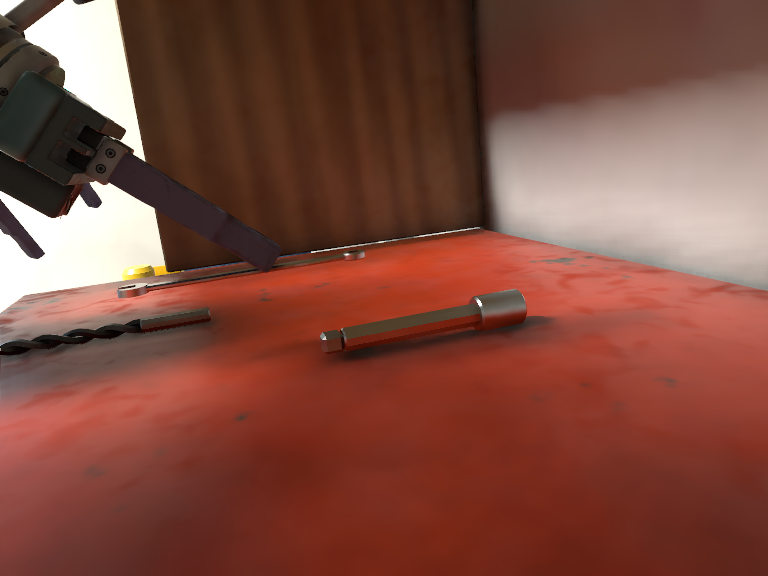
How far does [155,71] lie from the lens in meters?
0.602

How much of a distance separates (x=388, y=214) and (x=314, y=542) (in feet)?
1.854

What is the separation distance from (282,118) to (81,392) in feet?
1.390

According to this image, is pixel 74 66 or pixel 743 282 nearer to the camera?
pixel 743 282

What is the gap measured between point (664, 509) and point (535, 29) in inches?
20.79

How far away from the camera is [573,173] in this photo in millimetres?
558

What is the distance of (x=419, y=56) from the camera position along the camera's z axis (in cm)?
68.3

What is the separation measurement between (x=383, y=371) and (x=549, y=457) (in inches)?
4.44

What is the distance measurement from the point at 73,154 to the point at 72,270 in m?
1.937

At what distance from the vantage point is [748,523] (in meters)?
0.161

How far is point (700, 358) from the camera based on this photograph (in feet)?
0.903

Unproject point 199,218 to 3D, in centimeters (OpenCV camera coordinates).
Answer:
(-10.3, -3.9, 31.7)

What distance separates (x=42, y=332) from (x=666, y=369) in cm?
43.7

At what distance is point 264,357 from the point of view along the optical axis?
338mm

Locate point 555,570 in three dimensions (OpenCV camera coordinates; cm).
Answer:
(4.5, 7.5, 15.1)

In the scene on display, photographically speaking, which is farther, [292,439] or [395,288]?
[395,288]

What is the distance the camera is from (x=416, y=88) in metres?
0.690

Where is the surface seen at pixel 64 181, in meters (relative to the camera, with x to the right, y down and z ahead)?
(-0.153, -0.051, 0.274)

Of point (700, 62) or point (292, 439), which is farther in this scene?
point (700, 62)

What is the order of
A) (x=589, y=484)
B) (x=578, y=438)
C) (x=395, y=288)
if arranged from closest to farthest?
(x=589, y=484), (x=578, y=438), (x=395, y=288)

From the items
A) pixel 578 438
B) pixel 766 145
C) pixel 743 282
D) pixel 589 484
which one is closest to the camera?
pixel 589 484

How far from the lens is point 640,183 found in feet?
1.557

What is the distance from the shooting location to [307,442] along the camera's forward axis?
23.2 cm
